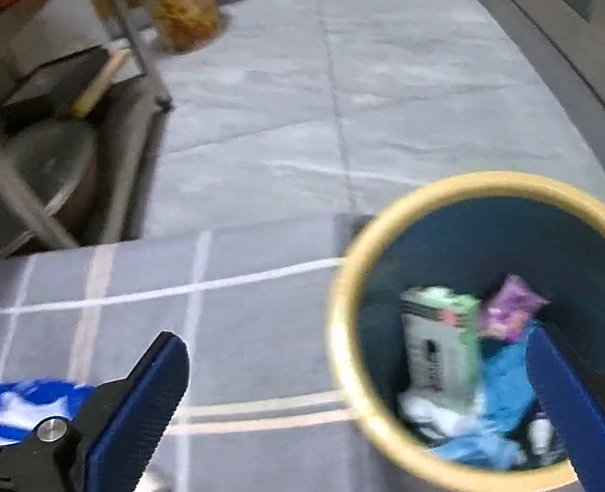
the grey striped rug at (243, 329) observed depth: 37 cm
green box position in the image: (439, 336)
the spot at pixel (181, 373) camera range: 11 cm
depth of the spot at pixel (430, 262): 40 cm
